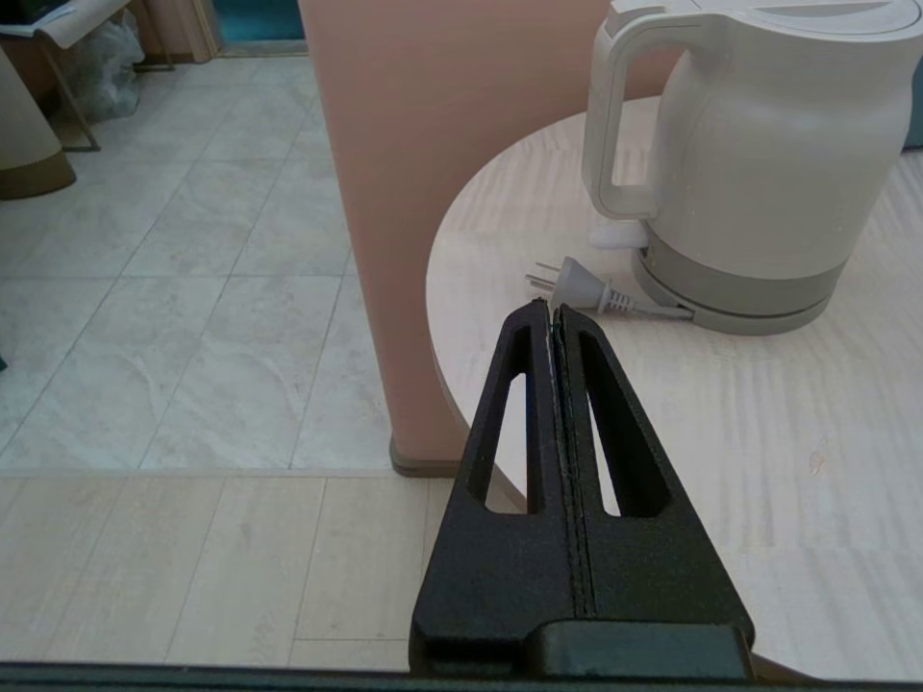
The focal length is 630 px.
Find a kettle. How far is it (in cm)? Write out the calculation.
Pixel: (763, 163)
Endpoints: (584, 124), (888, 173)
Apparent size = √((888 - 584)² + (173 - 124)²) = 308 px
Physical size ≈ 17.6 cm
Distance = focal length × physical size / apparent size = 630 × 17.6 / 308 = 36.0 cm
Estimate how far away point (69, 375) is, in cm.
141.3
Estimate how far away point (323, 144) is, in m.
2.11
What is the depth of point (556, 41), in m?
0.65
